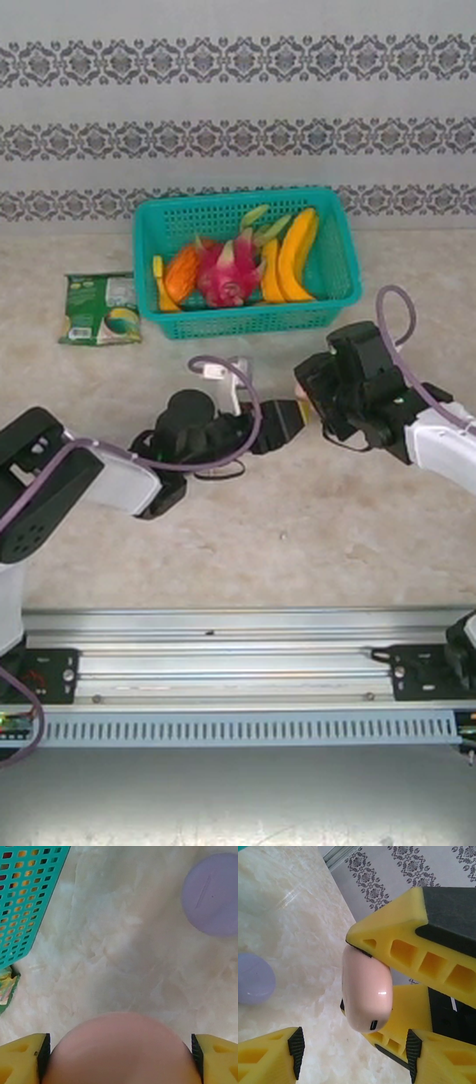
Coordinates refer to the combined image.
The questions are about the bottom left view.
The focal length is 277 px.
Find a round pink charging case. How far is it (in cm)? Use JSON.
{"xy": [120, 1068], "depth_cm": 7.4}
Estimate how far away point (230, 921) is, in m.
0.16
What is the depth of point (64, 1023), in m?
0.34
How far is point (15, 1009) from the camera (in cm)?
42.9
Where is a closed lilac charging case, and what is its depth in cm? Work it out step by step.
Pixel: (224, 892)
Endpoints: (223, 853), (223, 936)
Span in the image = 936 - 853 = 83 px
Actual span ≈ 4.8 cm
Depth = focal length × actual span / span in the image = 277 × 4.8 / 83 = 16.0 cm
